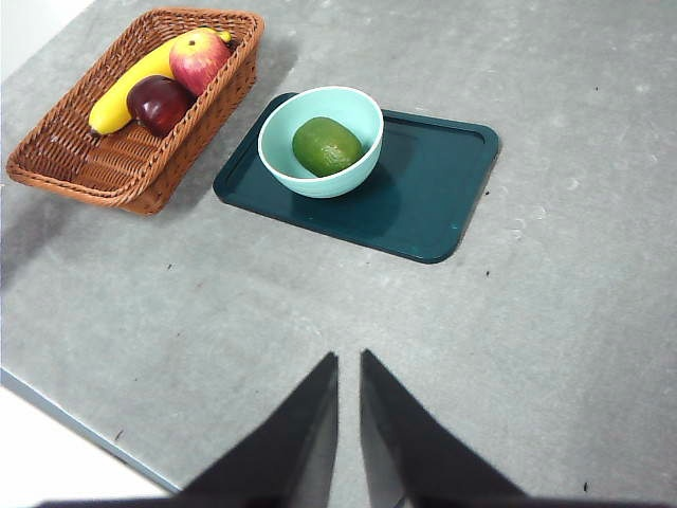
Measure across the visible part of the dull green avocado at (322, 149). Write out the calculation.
True span ≈ 5.4 cm
Edge pixels: (305, 167), (345, 127)
Span in pixels = √((345 − 305)² + (167 − 127)²) = 57 px
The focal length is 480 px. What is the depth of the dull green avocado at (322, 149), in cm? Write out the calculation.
Depth = focal length × true span ÷ span in pixels = 480 × 5.4 ÷ 57 = 45.5 cm
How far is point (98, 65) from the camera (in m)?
0.579
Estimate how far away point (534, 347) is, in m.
0.360
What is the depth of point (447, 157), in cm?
47.2
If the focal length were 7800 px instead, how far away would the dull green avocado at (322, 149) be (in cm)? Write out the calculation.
Depth = focal length × true span ÷ span in pixels = 7800 × 5.4 ÷ 57 = 738.9 cm
